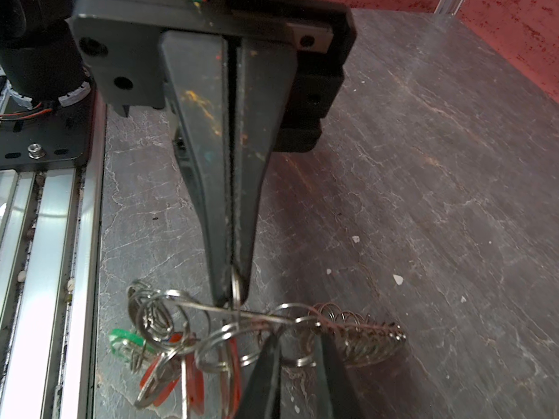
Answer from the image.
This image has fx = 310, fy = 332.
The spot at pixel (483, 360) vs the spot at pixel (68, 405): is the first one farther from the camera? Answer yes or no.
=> Yes
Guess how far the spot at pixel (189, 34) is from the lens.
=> The range from the camera to the spot at pixel (189, 34) is 10.0 centimeters.
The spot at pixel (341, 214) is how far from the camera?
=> Looking through the camera, the spot at pixel (341, 214) is about 30.5 centimeters away.
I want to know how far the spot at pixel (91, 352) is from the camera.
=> Looking through the camera, the spot at pixel (91, 352) is about 21.5 centimeters away.
